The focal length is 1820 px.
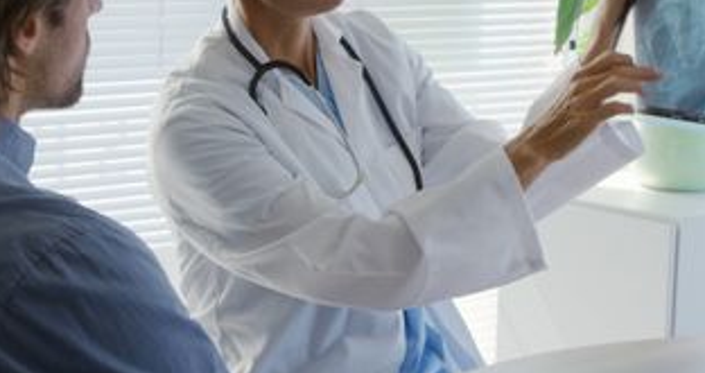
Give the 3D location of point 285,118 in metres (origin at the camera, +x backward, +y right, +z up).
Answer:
(-2.44, -0.09, 0.09)

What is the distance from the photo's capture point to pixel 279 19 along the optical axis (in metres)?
2.48

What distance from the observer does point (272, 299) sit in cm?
239

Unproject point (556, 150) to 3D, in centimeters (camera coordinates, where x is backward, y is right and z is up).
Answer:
(-225, 25, 4)

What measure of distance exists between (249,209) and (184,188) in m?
0.12

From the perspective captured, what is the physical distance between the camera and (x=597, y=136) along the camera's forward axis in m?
2.49

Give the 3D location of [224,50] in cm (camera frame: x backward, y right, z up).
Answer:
(-244, -17, 18)

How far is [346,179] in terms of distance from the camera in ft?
8.07

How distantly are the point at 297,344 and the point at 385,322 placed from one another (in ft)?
0.40

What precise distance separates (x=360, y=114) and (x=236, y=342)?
0.37 meters

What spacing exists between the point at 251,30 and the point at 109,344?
1255 mm

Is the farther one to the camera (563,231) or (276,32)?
(563,231)

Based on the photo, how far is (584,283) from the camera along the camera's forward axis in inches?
134

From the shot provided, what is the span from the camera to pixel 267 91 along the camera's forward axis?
2.44 meters

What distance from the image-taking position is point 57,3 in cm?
140

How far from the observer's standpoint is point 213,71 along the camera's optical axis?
241 centimetres

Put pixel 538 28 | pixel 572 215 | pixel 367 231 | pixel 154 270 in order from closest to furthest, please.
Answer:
1. pixel 154 270
2. pixel 367 231
3. pixel 572 215
4. pixel 538 28

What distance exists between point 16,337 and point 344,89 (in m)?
1.35

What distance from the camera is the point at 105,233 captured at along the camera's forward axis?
4.17 feet

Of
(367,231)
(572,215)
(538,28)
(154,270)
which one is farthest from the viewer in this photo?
(538,28)

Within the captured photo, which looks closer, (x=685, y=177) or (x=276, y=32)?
(x=276, y=32)

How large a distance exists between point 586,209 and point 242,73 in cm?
113

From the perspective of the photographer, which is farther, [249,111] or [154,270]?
[249,111]
